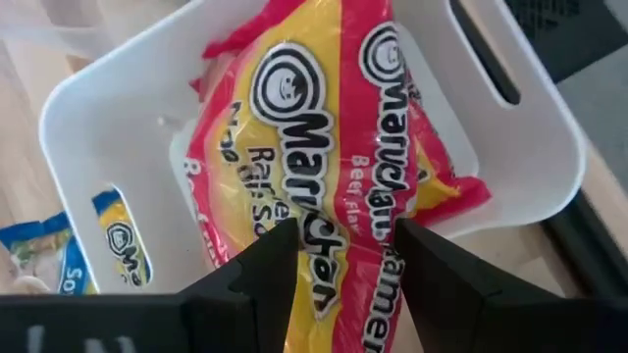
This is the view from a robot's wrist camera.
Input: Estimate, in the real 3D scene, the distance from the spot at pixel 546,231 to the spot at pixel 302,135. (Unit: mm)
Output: 165 mm
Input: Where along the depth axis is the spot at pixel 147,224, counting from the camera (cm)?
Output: 18.0 cm
